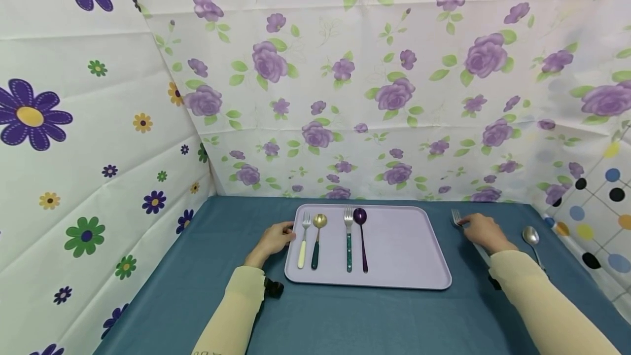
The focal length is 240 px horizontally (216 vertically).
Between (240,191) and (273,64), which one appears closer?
(273,64)

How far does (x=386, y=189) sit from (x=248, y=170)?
0.430 metres

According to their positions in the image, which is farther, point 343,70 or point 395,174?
point 395,174

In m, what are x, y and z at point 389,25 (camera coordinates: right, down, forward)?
(0.138, -0.325, 0.465)

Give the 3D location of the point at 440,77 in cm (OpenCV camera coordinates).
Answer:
(26.6, -24.2, 52.4)

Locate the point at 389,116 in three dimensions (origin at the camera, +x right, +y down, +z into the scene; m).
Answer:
(0.176, -0.168, 0.593)

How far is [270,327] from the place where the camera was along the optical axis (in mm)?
475

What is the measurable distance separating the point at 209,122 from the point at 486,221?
0.707 metres

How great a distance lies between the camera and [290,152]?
670 millimetres

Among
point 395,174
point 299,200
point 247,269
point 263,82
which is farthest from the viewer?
point 299,200

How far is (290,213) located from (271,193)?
3.99 inches

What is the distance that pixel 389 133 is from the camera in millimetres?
624

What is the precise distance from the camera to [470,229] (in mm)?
549

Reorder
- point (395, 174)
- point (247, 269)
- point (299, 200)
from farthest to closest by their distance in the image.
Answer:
point (299, 200), point (395, 174), point (247, 269)

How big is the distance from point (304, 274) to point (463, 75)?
0.604 metres

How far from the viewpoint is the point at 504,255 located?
0.445 meters

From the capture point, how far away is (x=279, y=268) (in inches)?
22.78

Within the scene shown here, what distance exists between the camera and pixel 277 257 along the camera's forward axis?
60.3 cm

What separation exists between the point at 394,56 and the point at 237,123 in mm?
403

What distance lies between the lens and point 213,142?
2.118ft

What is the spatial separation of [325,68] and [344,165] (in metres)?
0.287

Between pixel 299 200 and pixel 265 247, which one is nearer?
pixel 265 247

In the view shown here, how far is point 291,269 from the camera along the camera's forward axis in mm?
574
